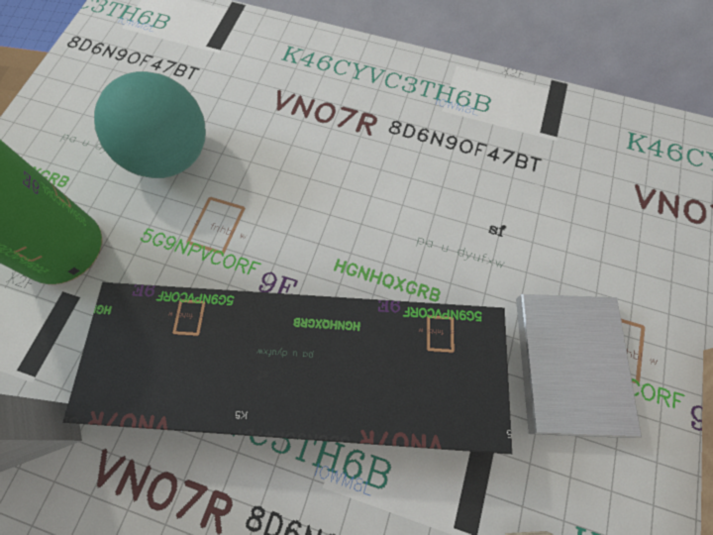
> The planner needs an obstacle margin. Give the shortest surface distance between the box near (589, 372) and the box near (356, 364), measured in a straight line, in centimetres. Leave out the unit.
1.7
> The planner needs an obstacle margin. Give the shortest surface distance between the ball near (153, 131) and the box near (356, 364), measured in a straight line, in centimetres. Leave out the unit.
7.4
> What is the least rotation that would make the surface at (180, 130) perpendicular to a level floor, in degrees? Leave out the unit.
26
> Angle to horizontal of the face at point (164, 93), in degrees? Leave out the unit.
36
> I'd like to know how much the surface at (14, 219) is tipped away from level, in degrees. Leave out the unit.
90
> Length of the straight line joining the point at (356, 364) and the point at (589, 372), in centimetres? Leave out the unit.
13.7
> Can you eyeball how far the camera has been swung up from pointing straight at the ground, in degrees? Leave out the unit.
21
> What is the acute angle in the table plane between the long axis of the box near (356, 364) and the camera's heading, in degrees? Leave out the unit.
87
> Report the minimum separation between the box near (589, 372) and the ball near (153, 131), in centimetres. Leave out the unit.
22.7
